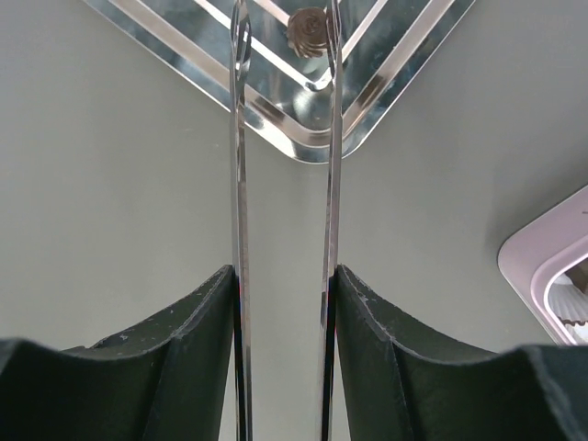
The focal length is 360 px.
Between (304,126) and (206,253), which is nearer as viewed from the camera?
(304,126)

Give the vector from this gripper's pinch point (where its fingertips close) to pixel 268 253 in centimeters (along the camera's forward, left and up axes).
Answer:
(11.9, 1.5, -0.2)

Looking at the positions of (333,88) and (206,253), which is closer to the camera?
(333,88)

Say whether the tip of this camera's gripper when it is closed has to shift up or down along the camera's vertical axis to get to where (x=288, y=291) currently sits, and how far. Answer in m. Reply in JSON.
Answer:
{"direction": "down", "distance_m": 0.032}

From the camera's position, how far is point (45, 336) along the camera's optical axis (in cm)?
31.0

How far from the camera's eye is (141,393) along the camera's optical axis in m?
0.051

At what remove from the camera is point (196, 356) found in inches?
3.12

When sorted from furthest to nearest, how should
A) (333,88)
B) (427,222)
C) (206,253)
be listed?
(206,253) > (427,222) > (333,88)

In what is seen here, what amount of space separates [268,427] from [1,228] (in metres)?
0.277

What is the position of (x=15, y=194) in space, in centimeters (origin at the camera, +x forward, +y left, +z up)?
(27.2, 21.3, 2.2)

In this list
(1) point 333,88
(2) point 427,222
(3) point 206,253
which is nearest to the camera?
(1) point 333,88

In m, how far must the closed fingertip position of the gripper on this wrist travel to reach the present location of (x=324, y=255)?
0.118

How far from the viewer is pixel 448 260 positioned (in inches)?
10.11

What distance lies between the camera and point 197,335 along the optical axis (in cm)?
8.2

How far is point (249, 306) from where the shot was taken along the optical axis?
281 mm

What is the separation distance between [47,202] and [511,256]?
33.7 cm

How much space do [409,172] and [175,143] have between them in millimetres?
162

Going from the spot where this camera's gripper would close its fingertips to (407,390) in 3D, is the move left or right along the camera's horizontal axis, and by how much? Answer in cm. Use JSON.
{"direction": "right", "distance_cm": 2.2}

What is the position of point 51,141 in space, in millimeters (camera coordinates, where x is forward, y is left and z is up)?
(257, 175, 60)

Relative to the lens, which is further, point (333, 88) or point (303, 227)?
point (303, 227)

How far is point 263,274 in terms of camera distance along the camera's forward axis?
273 millimetres

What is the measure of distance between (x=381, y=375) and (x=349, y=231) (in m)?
0.189

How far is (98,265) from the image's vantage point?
0.284 meters

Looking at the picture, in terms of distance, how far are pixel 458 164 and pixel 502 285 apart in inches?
3.77

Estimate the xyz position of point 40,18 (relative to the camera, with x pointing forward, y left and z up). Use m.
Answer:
(0.234, 0.166, 0.134)

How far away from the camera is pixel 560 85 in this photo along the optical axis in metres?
0.218

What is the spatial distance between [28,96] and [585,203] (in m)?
0.376
